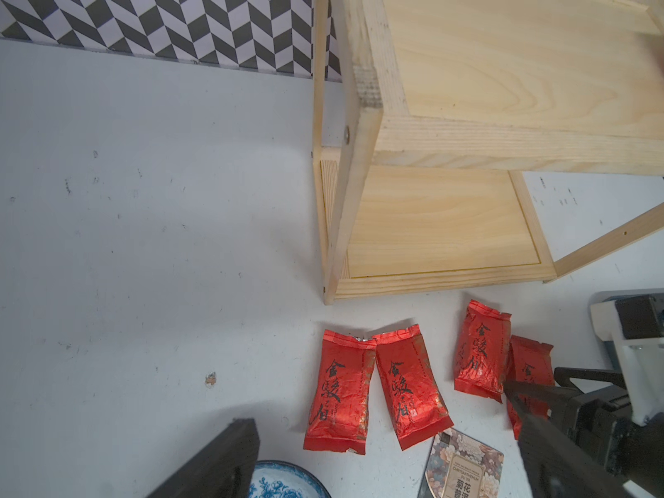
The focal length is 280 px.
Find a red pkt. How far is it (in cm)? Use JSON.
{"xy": [339, 410], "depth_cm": 25.0}
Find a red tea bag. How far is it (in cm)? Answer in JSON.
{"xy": [480, 364], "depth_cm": 29.7}
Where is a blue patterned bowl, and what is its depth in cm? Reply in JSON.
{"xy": [281, 479], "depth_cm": 22.8}
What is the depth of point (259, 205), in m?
0.327
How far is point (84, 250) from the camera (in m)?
0.268
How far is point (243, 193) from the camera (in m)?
0.327
